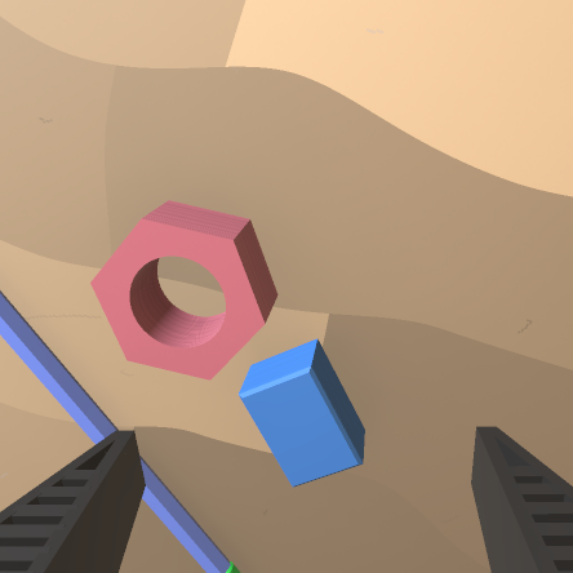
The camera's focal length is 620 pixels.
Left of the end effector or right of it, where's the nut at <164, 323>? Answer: Left
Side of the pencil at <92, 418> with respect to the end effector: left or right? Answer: Left
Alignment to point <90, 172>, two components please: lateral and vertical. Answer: Left: 2.3in, up: 2.3in
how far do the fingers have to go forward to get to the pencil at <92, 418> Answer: 1.2in
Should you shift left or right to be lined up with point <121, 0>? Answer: Left
